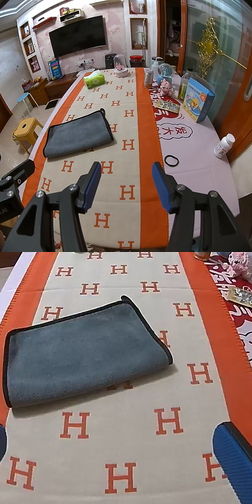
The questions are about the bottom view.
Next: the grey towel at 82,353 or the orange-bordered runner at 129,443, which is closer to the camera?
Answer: I'd say the orange-bordered runner.
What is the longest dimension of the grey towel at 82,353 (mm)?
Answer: It comes to about 297 millimetres.
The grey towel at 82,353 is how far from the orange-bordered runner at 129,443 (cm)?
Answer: They're about 18.7 centimetres apart.
